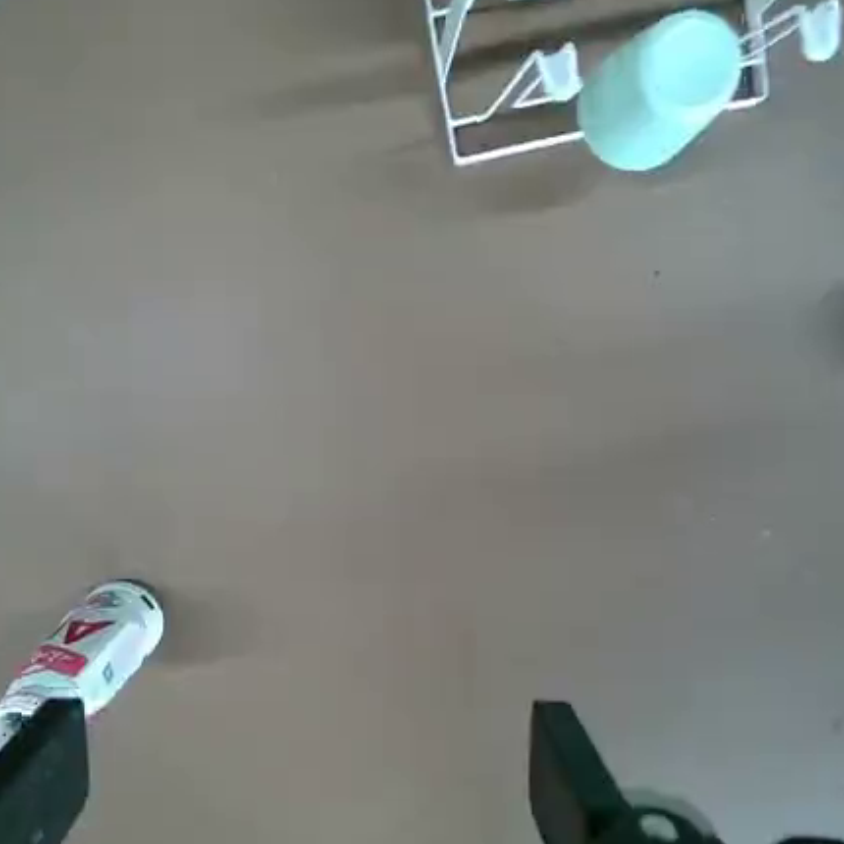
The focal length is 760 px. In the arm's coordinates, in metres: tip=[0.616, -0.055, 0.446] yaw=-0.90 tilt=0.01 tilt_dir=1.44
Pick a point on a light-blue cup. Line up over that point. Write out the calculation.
Light-blue cup: at (654, 95)
Spot straight below the gripper: (359, 462)
Error right in the image ≈ 0.164 m
Error up in the image ≈ 0.216 m
Image right, in the arm's axes = (cos(yaw), sin(yaw)) = (cos(-0.90), sin(-0.90)) = (0.622, -0.783)
Image up, in the arm's axes = (-sin(yaw), cos(yaw)) = (0.783, 0.622)
Move = error right × image right + error up × image up = 0.164 × (0.622, -0.783) + 0.216 × (0.783, 0.622) = (0.271, 0.006) m
Target = tip + move = (0.616, -0.055) + (0.271, 0.006) = (0.887, -0.049) m
Length of the move = √(0.271² + 0.006²) = 0.271 m
Lined up before the move (within 0.02 m)? 0.271 ≥ 0.02, so no
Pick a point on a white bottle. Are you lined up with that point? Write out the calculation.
White bottle: at (105, 638)
Spot straight below the gripper: (359, 462)
Error right in the image ≈ -0.172 m
Error up in the image ≈ -0.110 m
Image right, in the arm's axes = (cos(yaw), sin(yaw)) = (cos(-0.90), sin(-0.90)) = (0.622, -0.783)
Image up, in the arm's axes = (-sin(yaw), cos(yaw)) = (0.783, 0.622)
Move = error right × image right + error up × image up = -0.172 × (0.622, -0.783) + (-0.110) × (0.783, 0.622) = (-0.193, 0.066) m
Target = tip + move = (0.616, -0.055) + (-0.193, 0.066) = (0.423, 0.011) m
Length of the move = √((-0.193)² + 0.066²) = 0.204 m
Lined up (within 0.02 m)? 0.204 ≥ 0.02, so no
